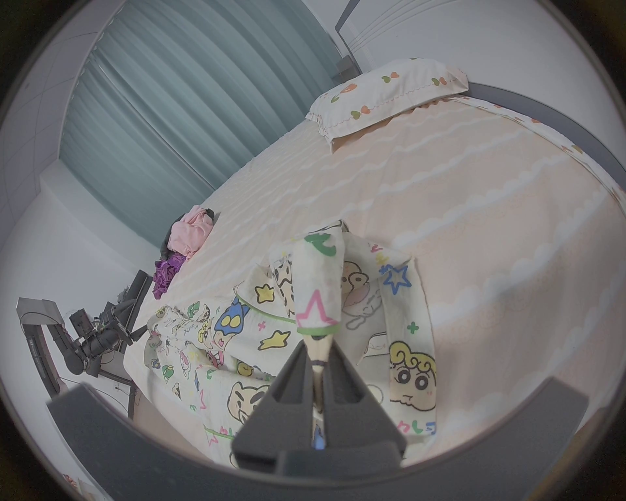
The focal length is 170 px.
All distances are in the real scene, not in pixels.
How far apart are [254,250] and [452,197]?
0.291 metres

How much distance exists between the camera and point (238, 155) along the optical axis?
1.354 metres

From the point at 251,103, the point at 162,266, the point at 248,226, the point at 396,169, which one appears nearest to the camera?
the point at 396,169

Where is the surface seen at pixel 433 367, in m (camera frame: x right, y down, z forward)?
(0.077, 0.075, 0.080)

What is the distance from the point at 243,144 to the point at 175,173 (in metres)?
0.821

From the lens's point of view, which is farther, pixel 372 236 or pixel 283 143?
pixel 283 143

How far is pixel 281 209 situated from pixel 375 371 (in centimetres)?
29.0

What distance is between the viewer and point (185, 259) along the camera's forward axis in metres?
0.570

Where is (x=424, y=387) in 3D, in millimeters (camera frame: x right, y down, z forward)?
(71, 87, 76)

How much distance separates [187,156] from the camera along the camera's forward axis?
4.153ft

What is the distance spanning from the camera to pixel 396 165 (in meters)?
0.208

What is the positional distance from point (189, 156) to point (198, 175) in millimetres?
212

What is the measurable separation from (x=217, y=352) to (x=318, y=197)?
0.864ft

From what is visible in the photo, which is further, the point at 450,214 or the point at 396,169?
the point at 396,169

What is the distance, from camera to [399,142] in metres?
0.237

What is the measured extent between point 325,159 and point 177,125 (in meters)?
1.692

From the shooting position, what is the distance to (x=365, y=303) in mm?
131

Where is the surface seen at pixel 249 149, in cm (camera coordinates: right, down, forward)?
(-57.4, -90.9, 132.8)

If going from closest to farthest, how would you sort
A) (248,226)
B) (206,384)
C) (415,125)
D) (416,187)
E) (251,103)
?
1. (206,384)
2. (416,187)
3. (415,125)
4. (248,226)
5. (251,103)

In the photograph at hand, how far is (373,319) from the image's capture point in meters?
0.122

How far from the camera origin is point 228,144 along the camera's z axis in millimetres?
1258

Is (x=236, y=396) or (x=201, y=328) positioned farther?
(x=201, y=328)

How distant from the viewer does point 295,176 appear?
0.371 m
